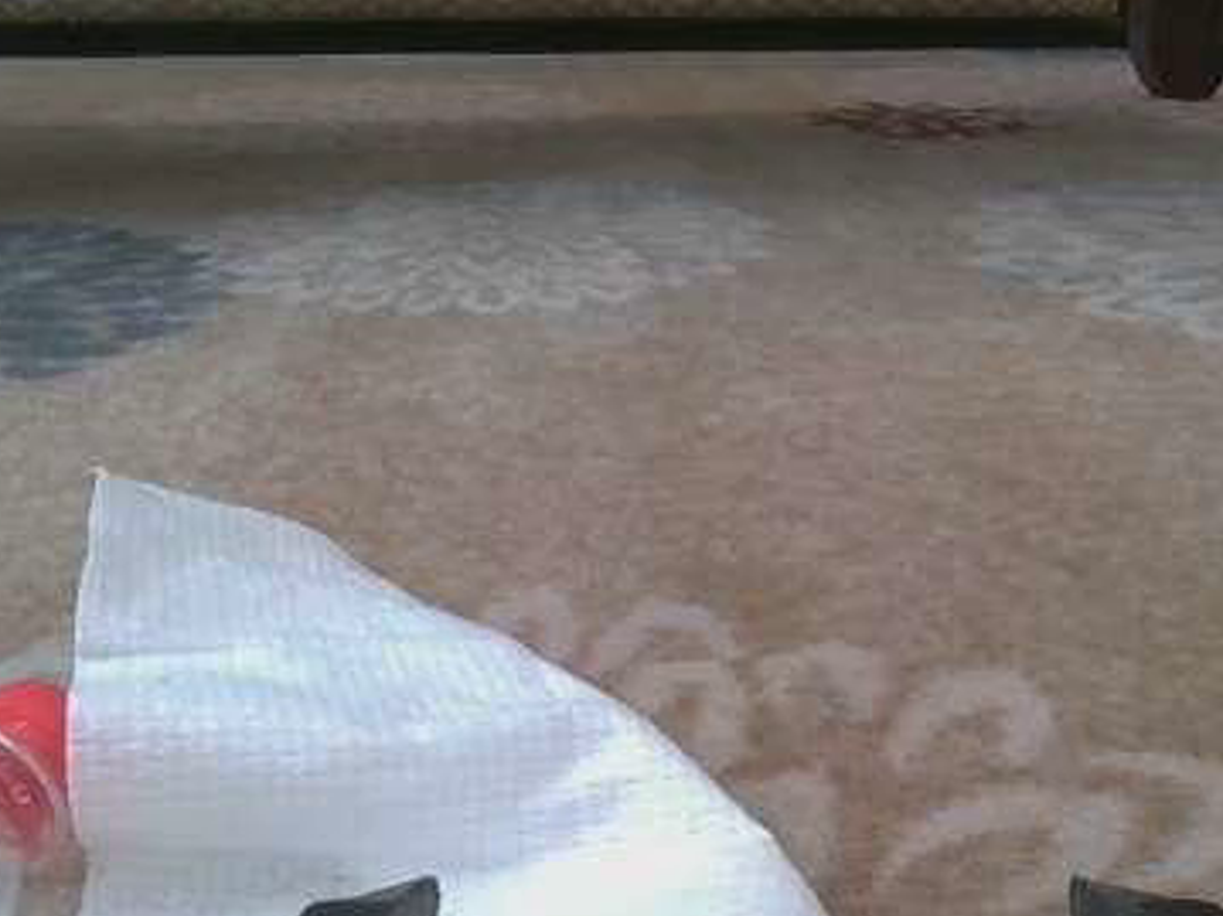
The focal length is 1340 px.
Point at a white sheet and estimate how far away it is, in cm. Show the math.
Pixel: (373, 774)
Edge pixels: (73, 781), (824, 912)
Size in pixels = sqrt((824 - 73)^2 + (912 - 781)^2) = 762 px
Real size ≈ 14.8 cm
Distance from the camera = focal length * real size / size in pixels = 1340 * 14.8 / 762 = 26.0 cm
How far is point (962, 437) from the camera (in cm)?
50.2
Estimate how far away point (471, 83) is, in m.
1.42
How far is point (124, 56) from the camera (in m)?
1.64
